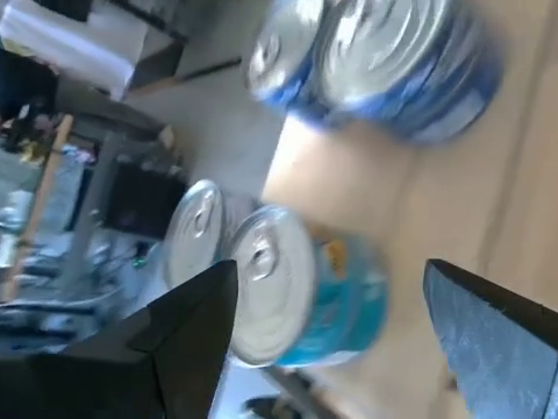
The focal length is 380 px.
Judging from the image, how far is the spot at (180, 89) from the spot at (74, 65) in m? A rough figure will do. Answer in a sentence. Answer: The direct distance between the spot at (180, 89) and the spot at (74, 65) works out to 1.4 m.
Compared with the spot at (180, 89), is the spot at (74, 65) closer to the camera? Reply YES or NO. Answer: NO
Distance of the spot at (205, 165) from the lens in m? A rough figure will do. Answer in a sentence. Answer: From the lens, the spot at (205, 165) is about 2.8 m away.
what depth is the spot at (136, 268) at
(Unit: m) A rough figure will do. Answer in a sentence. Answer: The distance from the camera to the spot at (136, 268) comes out to 3.2 m.
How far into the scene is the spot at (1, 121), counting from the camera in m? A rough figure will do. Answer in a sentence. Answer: As far as I can tell, the spot at (1, 121) is 2.8 m from the camera.
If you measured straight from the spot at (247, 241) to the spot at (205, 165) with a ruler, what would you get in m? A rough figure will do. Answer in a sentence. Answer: Going straight from the spot at (247, 241) to the spot at (205, 165) covers 2.6 m.
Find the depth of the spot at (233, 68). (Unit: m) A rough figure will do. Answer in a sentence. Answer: Measured from the camera, the spot at (233, 68) is 2.8 m away.
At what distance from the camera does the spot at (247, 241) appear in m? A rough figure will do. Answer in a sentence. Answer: The depth of the spot at (247, 241) is 0.2 m.
